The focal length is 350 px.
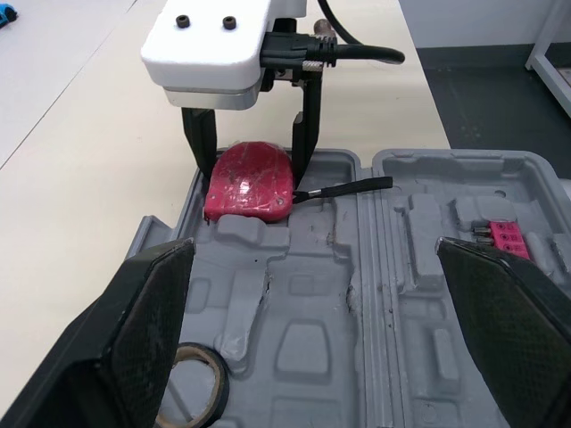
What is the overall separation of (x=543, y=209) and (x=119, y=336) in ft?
0.82

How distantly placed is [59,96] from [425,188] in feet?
1.32

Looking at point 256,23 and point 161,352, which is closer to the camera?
point 161,352

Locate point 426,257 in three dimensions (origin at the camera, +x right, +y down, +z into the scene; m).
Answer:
(0.081, 0.024, 0.204)

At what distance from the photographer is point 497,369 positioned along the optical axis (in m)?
0.07

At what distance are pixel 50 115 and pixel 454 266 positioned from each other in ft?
1.40

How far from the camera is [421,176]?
0.823ft

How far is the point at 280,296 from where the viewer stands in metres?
0.21

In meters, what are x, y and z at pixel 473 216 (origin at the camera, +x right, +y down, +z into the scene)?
(0.116, 0.001, 0.218)

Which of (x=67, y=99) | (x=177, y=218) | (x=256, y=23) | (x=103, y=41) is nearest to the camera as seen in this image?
(x=256, y=23)

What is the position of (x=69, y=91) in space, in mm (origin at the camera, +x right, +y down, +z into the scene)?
(-249, -143, 405)

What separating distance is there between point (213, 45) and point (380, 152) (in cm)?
15.6

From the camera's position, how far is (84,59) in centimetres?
44.8

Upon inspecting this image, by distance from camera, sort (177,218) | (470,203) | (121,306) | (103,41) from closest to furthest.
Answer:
1. (121,306)
2. (470,203)
3. (177,218)
4. (103,41)

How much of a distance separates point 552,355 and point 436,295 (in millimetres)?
144

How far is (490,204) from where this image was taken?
0.22 meters

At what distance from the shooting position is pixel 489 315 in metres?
0.08

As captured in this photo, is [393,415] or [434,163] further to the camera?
[434,163]

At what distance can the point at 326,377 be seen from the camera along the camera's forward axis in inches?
7.02

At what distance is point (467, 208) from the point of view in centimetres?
22.3

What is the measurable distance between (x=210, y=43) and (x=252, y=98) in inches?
1.09

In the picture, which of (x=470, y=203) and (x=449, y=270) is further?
(x=470, y=203)

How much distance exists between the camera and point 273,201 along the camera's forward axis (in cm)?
23.2
